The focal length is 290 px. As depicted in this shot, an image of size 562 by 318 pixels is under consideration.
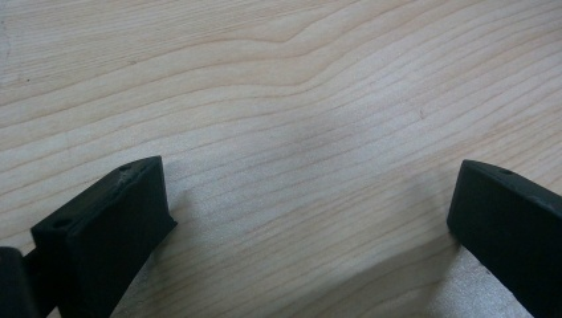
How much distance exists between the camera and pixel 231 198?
9.9 centimetres

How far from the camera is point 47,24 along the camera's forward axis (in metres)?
0.13

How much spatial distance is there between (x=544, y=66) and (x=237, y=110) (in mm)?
134

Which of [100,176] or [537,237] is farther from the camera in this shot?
[100,176]

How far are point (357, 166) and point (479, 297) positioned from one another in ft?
0.18

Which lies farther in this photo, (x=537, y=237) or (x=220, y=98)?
(x=220, y=98)

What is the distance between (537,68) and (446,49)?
3.9 centimetres

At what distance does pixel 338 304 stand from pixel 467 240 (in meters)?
0.04

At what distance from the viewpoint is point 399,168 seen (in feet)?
0.34

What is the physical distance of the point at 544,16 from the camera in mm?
137

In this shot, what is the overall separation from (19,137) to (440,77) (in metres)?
0.17

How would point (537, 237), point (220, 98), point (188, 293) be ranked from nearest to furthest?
1. point (537, 237)
2. point (188, 293)
3. point (220, 98)

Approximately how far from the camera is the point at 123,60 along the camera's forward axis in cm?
12.4

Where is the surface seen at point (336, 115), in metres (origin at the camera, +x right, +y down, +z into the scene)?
(0.022, -0.017, 0.114)

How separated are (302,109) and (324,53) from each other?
31mm

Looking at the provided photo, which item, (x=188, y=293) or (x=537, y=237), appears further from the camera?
(x=188, y=293)

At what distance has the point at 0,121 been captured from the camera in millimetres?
111

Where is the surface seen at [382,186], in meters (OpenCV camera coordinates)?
(0.036, 0.009, 0.102)

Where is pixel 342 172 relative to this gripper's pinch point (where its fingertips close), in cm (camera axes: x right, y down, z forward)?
(1.3, -0.3, -1.0)

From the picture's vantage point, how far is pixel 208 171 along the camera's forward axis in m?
0.10

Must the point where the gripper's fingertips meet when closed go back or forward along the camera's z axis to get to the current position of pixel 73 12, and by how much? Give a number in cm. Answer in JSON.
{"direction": "forward", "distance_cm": 2.3}

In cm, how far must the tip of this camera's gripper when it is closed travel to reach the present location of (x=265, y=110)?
3.1

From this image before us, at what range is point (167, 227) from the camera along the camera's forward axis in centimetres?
9.2

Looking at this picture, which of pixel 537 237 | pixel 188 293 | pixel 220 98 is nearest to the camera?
pixel 537 237

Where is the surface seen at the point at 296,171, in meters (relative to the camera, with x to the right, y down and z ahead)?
(0.005, 0.004, 0.104)

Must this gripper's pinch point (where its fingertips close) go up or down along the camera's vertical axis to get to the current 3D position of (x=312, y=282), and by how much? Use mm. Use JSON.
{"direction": "down", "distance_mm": 31}

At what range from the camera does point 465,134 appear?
11.0cm
